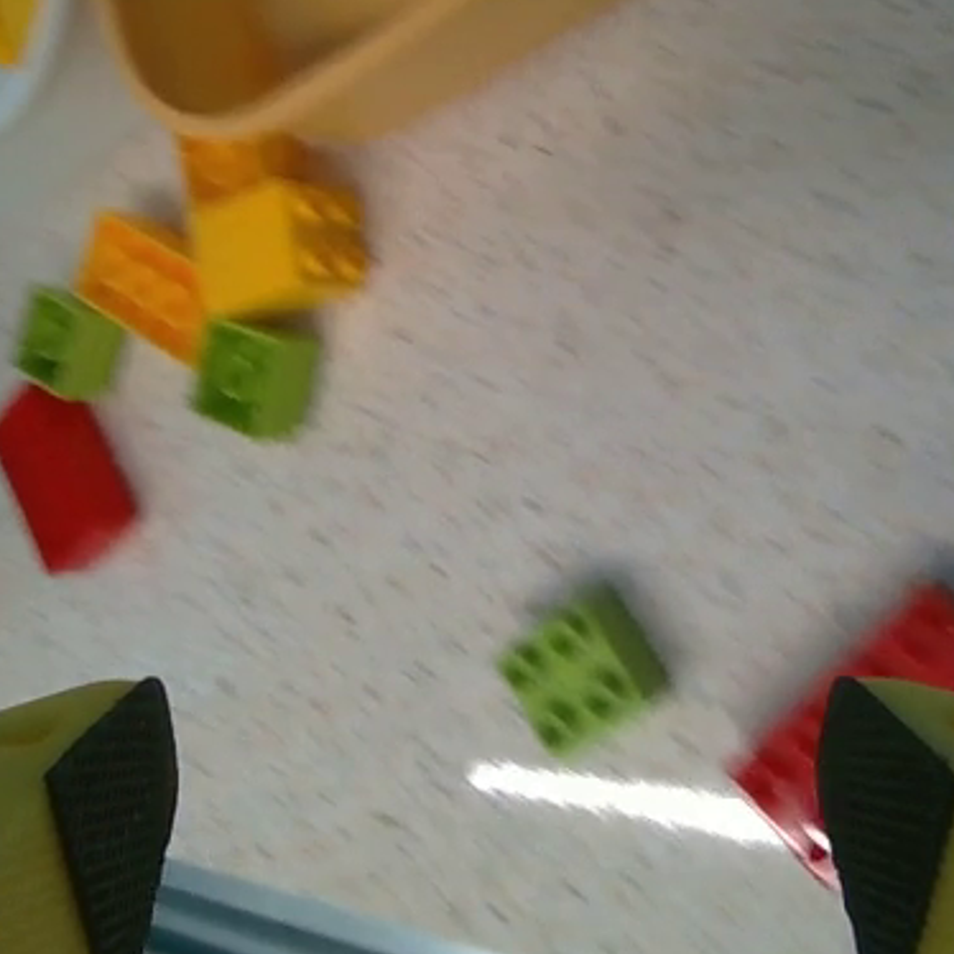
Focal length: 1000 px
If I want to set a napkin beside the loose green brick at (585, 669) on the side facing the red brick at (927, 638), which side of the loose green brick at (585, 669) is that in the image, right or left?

right

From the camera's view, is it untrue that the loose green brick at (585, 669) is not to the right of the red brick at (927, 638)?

no

